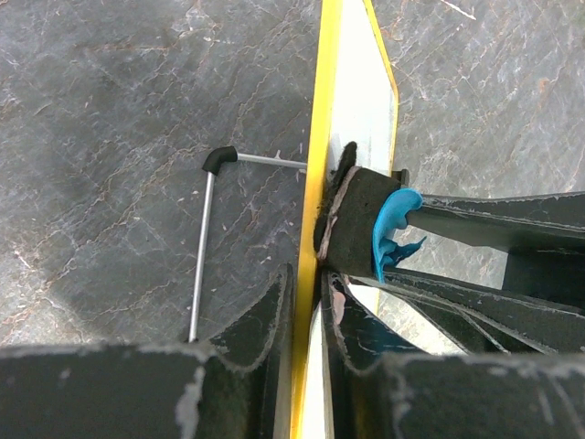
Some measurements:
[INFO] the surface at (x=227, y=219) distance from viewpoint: 0.286 m.
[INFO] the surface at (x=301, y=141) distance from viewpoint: 0.306 m.
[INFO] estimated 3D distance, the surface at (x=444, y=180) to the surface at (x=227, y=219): 0.225 m.
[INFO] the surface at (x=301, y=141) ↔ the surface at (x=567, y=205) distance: 0.208 m.
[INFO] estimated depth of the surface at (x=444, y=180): 0.386 m.
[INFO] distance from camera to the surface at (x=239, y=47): 0.274 m.
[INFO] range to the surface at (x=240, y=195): 0.289 m.
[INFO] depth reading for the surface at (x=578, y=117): 0.489 m.
